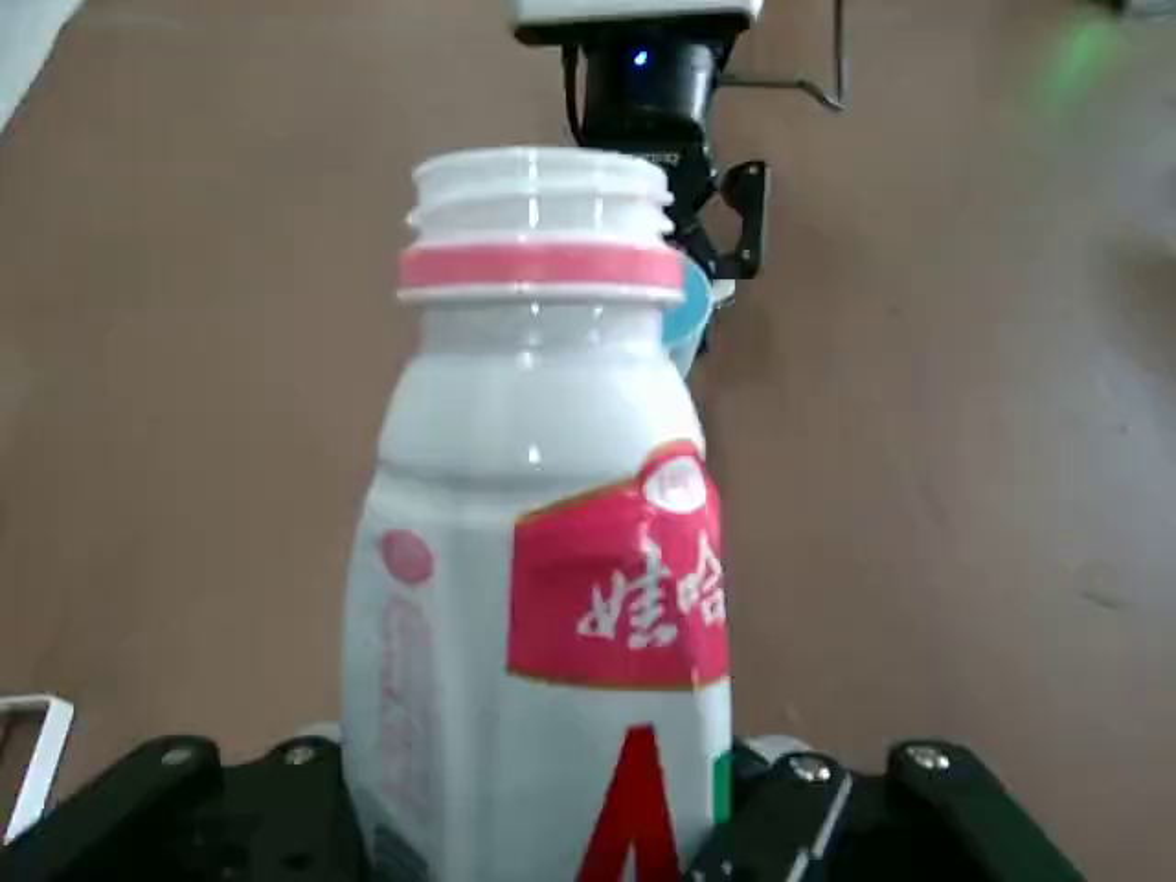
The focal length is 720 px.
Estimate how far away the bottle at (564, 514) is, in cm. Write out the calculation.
True span ≈ 4.6 cm
Endpoints: (361, 514), (719, 514)
Apparent span = 719 - 361 = 358 px
Depth = focal length × true span / apparent span = 720 × 4.6 / 358 = 9.3 cm
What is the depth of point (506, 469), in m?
0.084
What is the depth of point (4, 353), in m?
0.432
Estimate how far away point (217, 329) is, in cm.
44.6
